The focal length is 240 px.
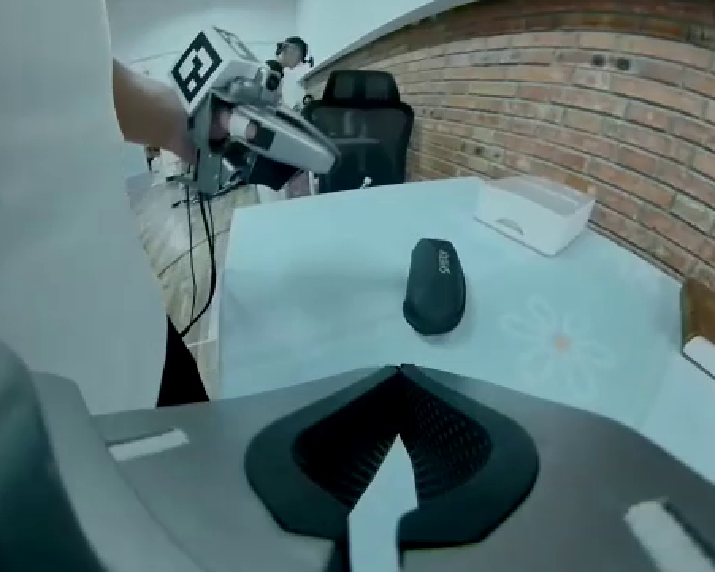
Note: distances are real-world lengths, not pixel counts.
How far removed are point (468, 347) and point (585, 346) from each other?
0.505 feet

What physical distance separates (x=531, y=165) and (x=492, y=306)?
61.0cm

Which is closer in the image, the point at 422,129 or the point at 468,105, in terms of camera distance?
the point at 468,105

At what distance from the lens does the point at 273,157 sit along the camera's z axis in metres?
0.189

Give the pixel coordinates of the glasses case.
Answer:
(435,287)

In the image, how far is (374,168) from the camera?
3.380 feet

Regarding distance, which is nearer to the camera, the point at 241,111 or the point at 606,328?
the point at 241,111

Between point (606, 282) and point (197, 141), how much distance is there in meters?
0.590

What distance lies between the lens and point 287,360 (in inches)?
9.84

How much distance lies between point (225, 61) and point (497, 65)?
2.848 ft

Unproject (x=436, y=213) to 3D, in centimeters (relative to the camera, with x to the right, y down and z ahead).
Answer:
(17.7, -16.5, 50.5)

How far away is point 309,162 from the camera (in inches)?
7.59

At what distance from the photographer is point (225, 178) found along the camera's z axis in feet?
0.701

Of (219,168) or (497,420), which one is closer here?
(497,420)

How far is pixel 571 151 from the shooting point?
1.408ft

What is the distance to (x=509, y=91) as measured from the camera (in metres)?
0.523

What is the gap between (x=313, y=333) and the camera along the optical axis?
275 mm

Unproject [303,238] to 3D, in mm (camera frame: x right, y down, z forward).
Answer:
(-100, -85, 437)
